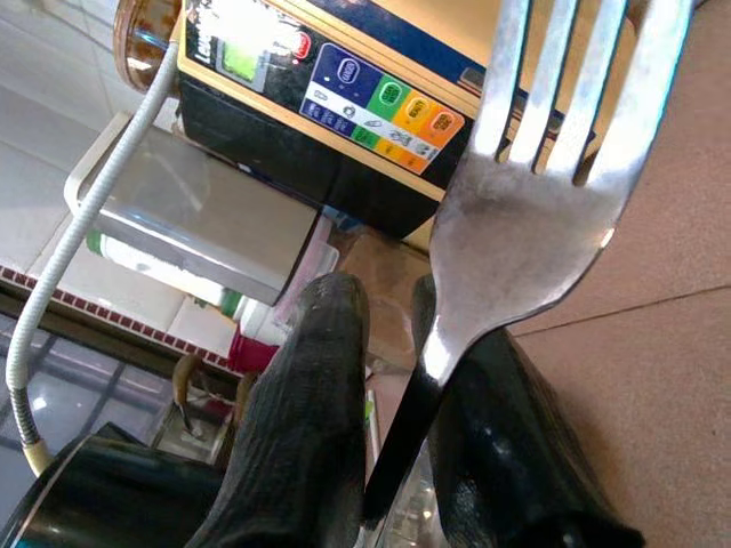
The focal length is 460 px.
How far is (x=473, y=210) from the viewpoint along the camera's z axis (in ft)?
0.24

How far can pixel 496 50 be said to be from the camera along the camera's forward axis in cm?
7.7

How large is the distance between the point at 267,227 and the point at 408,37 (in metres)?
0.23

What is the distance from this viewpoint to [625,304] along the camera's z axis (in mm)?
227

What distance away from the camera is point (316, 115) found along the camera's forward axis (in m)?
0.32

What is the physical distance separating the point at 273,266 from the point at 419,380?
0.36m

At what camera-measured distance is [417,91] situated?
272 millimetres

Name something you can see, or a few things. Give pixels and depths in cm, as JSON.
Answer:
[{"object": "shiny metal fork", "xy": [537, 193], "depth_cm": 7.1}]

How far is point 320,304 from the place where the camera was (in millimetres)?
81

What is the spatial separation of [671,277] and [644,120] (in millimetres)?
181

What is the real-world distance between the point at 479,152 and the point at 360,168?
285mm

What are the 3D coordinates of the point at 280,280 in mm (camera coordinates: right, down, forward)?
(-77, 11, 422)

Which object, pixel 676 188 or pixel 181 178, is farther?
pixel 181 178

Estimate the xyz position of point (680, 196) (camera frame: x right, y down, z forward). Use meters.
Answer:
(0.157, -0.035, 0.223)

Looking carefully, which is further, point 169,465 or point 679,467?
point 169,465

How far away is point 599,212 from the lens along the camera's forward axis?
2.59 inches

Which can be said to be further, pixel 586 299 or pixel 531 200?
pixel 586 299

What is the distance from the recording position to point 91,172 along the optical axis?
37.5 centimetres
